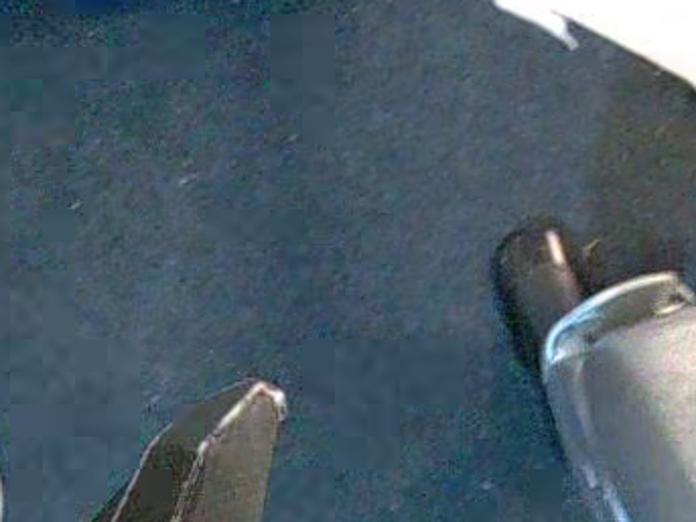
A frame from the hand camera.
What's the range from the camera to the spot at 408,76?
(A) 130 cm
(B) 264 cm
(C) 64 cm
(C)
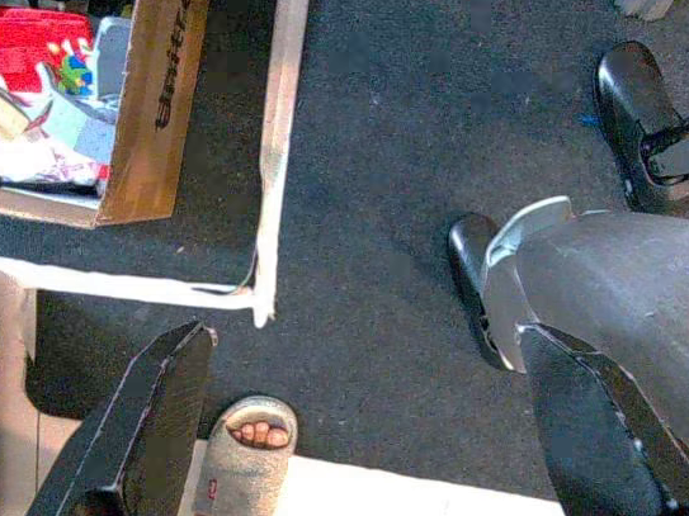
What's the range from the camera to the spot at 310,6?
(A) 131 cm
(B) 27 cm
(C) 60 cm
(C)
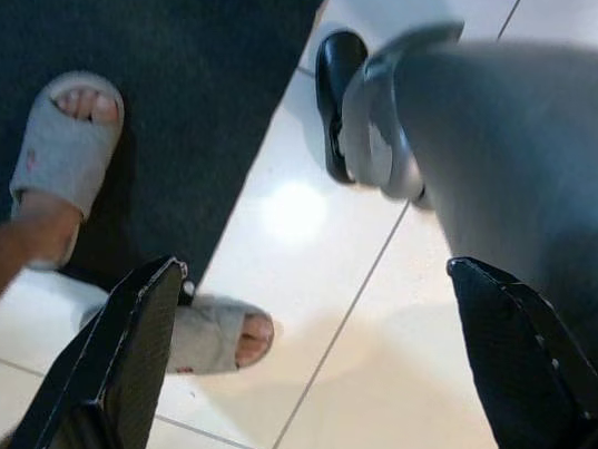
What's the range from the camera to the spot at 219,448?
(A) 75 cm
(B) 46 cm
(A)
